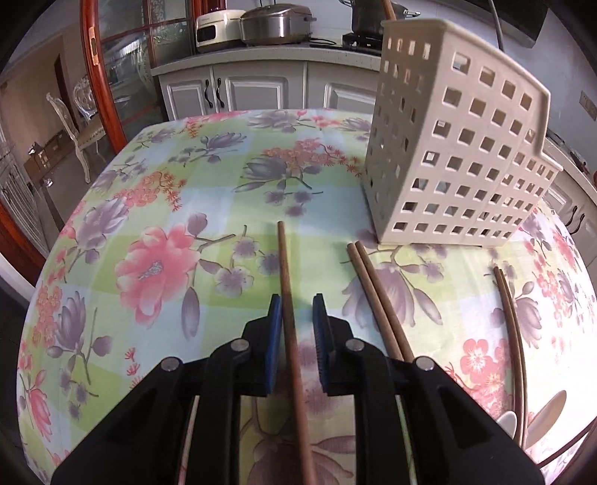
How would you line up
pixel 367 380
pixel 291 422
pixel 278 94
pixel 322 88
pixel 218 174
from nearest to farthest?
pixel 367 380 → pixel 291 422 → pixel 218 174 → pixel 322 88 → pixel 278 94

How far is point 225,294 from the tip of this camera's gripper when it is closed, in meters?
0.046

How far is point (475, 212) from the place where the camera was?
0.125 meters

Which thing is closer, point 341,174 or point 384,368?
point 384,368

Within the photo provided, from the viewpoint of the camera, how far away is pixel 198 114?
2.704ft

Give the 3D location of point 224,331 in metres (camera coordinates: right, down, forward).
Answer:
(-0.042, 0.050, 0.123)

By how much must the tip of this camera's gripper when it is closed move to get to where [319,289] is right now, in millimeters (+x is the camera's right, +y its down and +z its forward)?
(14, -7, 10)

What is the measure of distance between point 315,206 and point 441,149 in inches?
4.36

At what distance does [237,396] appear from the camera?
58mm

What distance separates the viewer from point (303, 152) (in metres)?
0.241

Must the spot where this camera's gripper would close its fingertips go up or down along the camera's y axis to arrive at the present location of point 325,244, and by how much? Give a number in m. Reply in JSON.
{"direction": "up", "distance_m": 0.035}

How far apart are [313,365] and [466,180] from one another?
138mm

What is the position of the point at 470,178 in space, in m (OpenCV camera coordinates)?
(0.103, -0.040, 0.104)

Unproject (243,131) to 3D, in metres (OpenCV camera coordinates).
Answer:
(-0.073, -0.152, 0.276)

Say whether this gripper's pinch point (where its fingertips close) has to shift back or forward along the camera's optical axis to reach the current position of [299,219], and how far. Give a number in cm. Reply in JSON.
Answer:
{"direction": "forward", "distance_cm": 4.6}

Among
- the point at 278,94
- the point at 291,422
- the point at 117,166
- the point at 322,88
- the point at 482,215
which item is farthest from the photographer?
the point at 278,94

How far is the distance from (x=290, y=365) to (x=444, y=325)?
0.102 m

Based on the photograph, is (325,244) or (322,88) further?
(322,88)

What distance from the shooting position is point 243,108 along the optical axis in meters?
0.727

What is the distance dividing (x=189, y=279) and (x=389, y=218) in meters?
0.137

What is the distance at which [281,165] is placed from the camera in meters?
0.222

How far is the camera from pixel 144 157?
0.252m

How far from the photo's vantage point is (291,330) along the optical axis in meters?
0.122

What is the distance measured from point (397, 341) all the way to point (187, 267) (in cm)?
14.4

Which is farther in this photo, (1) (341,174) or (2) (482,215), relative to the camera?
(1) (341,174)

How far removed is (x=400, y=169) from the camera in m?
0.116

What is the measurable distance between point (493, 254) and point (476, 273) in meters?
0.042
